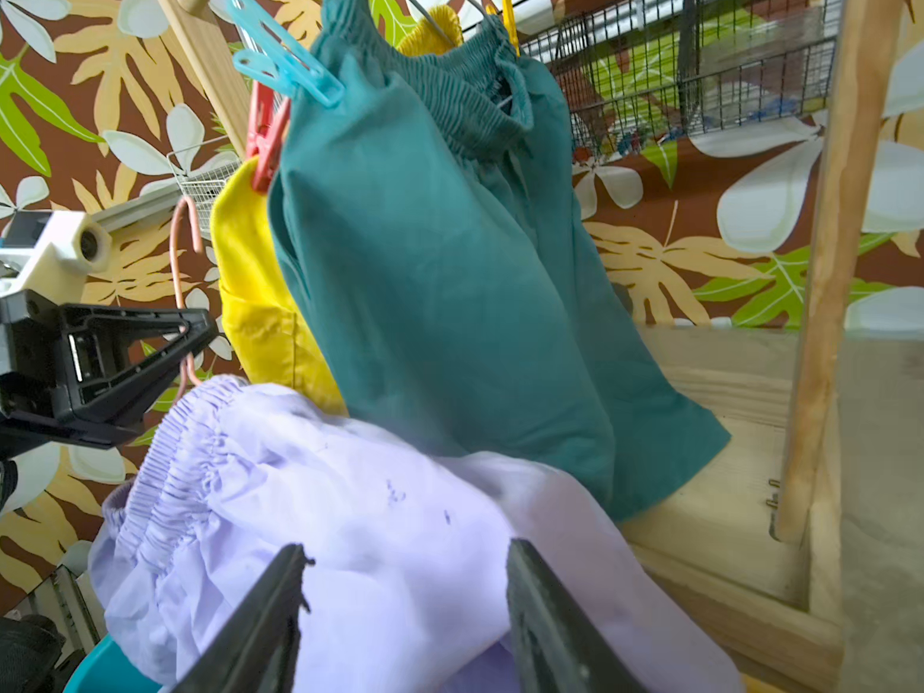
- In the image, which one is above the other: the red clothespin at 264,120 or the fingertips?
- In the image, the red clothespin at 264,120 is above the fingertips.
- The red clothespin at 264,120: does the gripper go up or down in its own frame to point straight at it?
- Shift up.
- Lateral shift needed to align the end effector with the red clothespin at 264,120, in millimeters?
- From here, 77 mm to the left.
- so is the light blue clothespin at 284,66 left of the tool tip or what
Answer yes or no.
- Yes
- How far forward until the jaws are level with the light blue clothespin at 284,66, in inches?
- Something like 5.4 in.
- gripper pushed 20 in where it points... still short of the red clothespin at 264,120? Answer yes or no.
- No
